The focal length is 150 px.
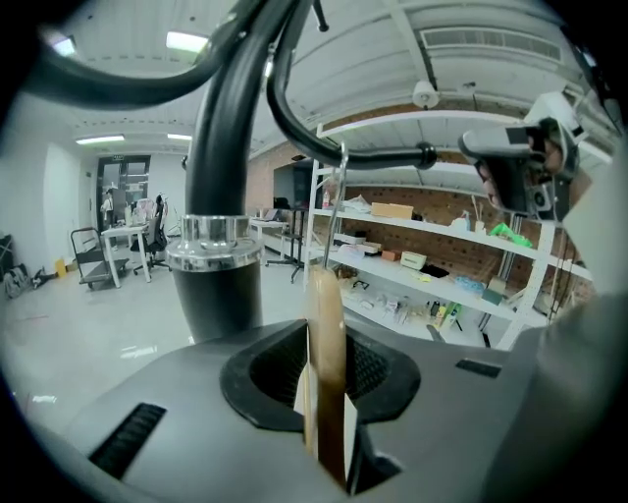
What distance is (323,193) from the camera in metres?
1.677

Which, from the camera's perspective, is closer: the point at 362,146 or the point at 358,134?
the point at 358,134

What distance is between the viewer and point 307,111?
84.28 inches

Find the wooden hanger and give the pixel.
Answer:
(327,305)

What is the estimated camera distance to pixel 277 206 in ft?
8.207

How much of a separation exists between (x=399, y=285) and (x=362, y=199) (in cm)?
109.3

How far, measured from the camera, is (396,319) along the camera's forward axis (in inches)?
45.51

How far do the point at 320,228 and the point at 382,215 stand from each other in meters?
1.441

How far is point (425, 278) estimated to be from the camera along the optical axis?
99.8cm

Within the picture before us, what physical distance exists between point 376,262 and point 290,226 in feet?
5.842

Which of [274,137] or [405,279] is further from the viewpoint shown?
[274,137]

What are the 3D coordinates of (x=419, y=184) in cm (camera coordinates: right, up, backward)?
(108.1, 67.9, -128.1)

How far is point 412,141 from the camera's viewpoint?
3.810 ft

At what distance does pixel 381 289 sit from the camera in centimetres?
168.3

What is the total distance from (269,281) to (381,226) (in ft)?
5.560

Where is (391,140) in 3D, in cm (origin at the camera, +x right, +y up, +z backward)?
(80.3, 115.4, -126.5)

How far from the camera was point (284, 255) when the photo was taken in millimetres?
2969
